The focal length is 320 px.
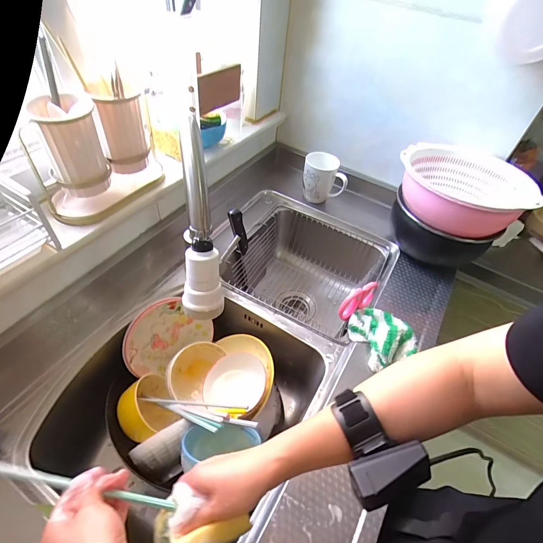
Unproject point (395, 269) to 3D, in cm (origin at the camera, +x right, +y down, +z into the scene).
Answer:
(27.2, -0.4, 71.3)

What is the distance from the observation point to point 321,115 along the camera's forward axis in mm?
992

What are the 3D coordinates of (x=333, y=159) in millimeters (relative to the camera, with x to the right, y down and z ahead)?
(152, -273, 790)

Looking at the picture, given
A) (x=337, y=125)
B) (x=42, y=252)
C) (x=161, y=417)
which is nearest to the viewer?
(x=42, y=252)

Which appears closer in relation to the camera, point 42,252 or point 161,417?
point 42,252

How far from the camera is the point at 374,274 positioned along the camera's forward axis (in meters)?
0.744

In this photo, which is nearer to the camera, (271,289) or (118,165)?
(118,165)

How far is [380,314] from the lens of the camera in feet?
2.054

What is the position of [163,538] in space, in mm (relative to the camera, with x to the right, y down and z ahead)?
(-102, 253, 306)

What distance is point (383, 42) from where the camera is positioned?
551 mm

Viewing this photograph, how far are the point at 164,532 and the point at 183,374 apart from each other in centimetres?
33.8

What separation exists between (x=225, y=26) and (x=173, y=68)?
0.639ft

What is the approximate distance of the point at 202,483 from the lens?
30.9cm

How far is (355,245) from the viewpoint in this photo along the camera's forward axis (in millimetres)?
813

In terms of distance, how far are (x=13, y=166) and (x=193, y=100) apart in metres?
0.308

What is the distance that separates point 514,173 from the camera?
679 mm

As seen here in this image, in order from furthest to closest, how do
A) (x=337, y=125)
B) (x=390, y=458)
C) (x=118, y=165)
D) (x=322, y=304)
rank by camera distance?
(x=337, y=125) > (x=322, y=304) > (x=118, y=165) > (x=390, y=458)

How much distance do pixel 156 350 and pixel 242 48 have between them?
2.237ft

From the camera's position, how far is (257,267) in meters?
0.838

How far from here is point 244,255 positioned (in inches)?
30.07

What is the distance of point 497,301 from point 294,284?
1.660 ft

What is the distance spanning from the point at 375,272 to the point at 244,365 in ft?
1.206

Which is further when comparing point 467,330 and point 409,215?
point 467,330
